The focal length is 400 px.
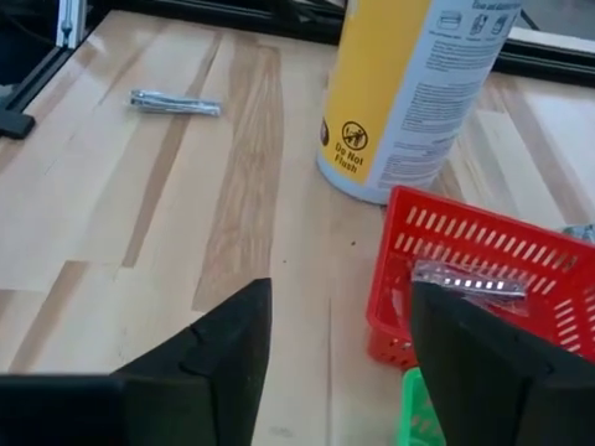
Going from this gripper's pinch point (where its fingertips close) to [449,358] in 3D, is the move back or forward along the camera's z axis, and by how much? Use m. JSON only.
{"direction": "back", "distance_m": 0.027}

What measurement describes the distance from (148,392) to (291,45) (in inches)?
20.87

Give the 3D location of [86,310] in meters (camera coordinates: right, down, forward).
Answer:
(-0.129, 0.053, 0.245)

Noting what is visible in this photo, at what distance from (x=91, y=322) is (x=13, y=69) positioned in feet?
3.367

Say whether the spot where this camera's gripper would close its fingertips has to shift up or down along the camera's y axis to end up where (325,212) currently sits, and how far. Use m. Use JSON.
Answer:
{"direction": "up", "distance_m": 0.028}

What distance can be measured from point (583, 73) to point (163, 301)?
621 millimetres

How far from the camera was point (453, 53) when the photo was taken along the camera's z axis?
0.240 m

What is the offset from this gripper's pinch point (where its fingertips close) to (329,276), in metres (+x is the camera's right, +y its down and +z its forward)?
(0.011, 0.019, 0.177)

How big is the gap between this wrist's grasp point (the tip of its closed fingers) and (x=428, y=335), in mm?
26

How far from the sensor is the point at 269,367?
0.780 ft

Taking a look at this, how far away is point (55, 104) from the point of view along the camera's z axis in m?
0.368

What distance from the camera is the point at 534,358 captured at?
0.207ft

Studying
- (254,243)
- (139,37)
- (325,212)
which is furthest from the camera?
(139,37)

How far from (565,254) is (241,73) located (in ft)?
1.173

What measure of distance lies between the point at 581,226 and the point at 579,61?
14.66 inches

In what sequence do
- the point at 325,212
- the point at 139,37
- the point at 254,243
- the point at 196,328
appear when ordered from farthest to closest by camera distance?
the point at 139,37 > the point at 325,212 > the point at 254,243 > the point at 196,328

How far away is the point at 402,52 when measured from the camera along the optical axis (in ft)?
0.812

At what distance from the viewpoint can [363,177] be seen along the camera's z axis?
322 mm

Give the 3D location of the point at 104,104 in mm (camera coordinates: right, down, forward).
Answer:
(-181, -111, 379)

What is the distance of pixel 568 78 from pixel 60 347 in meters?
0.666

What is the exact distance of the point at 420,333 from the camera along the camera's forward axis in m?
0.096

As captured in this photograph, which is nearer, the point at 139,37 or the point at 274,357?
the point at 274,357

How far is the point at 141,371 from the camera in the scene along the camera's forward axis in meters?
0.059

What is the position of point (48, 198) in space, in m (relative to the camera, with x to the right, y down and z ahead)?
(-0.183, -0.018, 0.297)

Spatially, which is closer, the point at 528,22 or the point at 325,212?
the point at 325,212

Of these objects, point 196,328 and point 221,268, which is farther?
point 221,268

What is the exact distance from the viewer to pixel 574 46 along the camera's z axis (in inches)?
24.41
